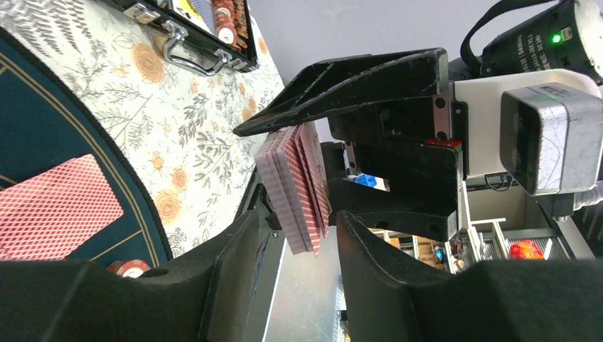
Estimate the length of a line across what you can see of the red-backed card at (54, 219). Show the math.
Physical size ≈ 6.4 cm
Edges: (35, 176), (69, 252)
Apparent size = √((69 - 35)² + (252 - 176)²) = 83 px
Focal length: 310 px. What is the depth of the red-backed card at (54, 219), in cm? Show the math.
Distance = focal length × physical size / apparent size = 310 × 6.4 / 83 = 23.9 cm
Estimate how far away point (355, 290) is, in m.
0.10
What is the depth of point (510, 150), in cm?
15.5
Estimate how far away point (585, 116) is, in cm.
11.7
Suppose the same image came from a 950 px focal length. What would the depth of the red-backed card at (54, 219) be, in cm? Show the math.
Distance = focal length × physical size / apparent size = 950 × 6.4 / 83 = 73.3 cm
